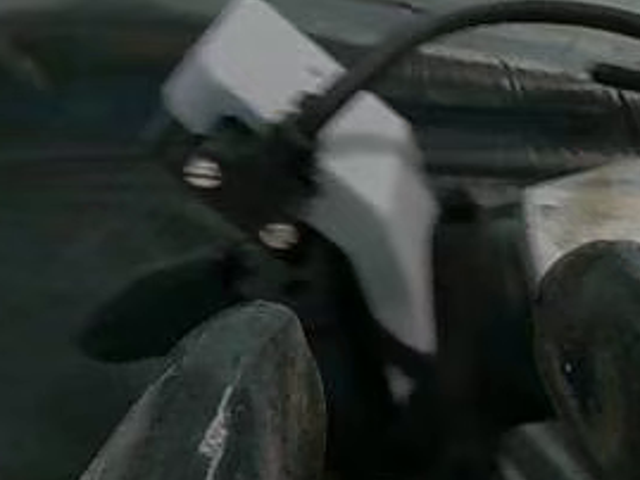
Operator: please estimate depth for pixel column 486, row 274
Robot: Somewhere near 0.21 metres.
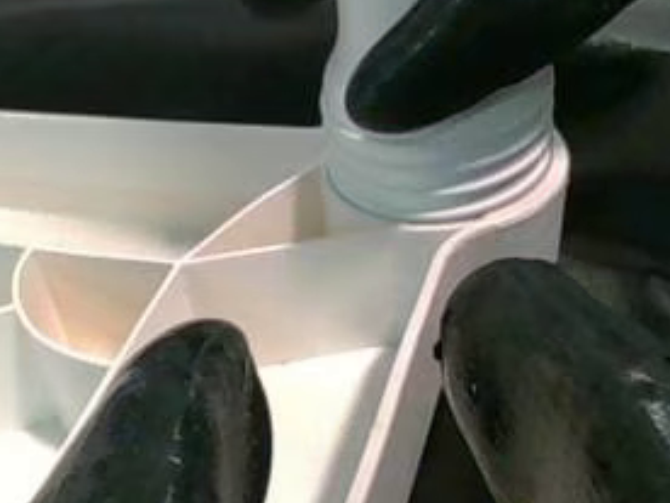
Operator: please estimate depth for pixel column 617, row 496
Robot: Somewhere near 0.07 metres.
